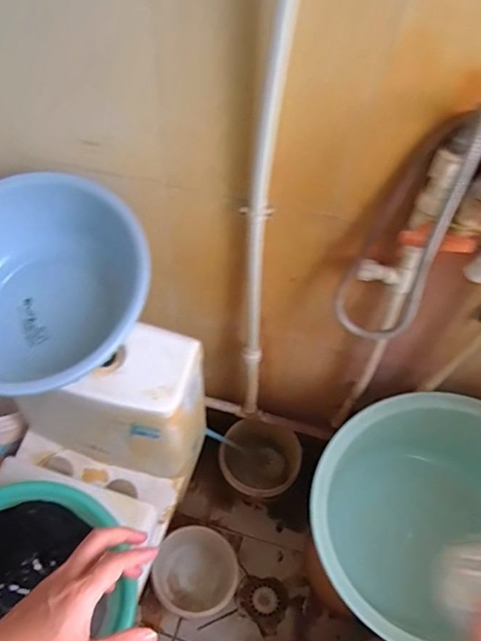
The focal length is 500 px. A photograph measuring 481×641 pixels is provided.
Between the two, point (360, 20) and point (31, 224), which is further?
point (31, 224)

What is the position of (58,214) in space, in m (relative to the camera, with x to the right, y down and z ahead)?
(-0.300, -0.168, 0.830)

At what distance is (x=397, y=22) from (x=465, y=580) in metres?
0.51

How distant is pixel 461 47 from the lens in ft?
1.87

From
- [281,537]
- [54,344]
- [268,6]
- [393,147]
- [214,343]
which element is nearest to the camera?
[268,6]

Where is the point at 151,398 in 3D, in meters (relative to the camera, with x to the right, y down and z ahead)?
(-0.139, 0.123, 0.757)

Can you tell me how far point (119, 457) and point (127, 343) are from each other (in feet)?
1.00

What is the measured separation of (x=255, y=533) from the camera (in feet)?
4.29

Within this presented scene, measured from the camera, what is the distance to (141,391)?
784 millimetres

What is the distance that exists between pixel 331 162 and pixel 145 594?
1.10m

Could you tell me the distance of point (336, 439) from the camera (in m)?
0.91

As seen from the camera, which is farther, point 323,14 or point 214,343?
point 214,343

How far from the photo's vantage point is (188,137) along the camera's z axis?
0.73 meters

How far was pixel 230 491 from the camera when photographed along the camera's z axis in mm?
1357

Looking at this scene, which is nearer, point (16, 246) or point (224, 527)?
point (16, 246)

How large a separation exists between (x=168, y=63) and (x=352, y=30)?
20.3 centimetres

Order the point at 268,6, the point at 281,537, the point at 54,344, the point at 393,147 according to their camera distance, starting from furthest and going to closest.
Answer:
the point at 281,537
the point at 54,344
the point at 393,147
the point at 268,6

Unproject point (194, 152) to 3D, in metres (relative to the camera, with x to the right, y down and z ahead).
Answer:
(-0.071, -0.228, 0.749)

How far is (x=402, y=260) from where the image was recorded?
767 mm

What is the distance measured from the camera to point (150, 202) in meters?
0.80

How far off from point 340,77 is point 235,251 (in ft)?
1.10

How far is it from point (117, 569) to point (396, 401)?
2.185 ft

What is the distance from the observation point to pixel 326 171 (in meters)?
0.69
